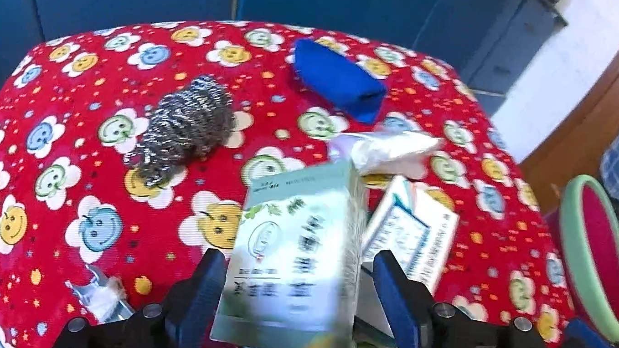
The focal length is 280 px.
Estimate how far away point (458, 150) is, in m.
0.233
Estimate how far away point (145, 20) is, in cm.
38.2
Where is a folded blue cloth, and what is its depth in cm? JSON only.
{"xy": [340, 84], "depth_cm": 19.3}
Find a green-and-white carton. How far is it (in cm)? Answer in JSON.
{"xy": [295, 257], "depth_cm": 10.6}
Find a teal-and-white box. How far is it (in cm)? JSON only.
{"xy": [413, 234], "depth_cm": 14.5}
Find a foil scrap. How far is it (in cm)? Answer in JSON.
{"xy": [99, 293], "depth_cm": 9.8}
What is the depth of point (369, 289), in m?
0.124
